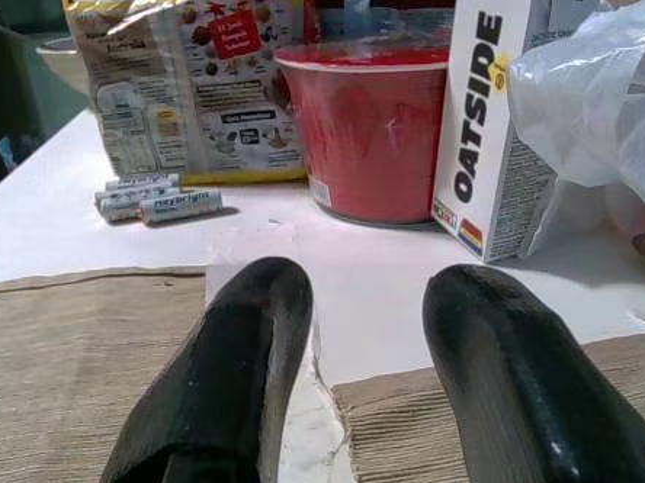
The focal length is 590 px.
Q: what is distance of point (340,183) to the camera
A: 31.7 centimeters, roughly.
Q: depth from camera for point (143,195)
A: Close to 35.2 centimeters.
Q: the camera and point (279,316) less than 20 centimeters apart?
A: yes
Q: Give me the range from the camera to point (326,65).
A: Depth: 28.1 centimeters.
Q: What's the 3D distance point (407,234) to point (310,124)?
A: About 7.9 centimeters apart.
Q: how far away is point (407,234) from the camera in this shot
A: The camera is 31.0 centimeters from point (407,234).
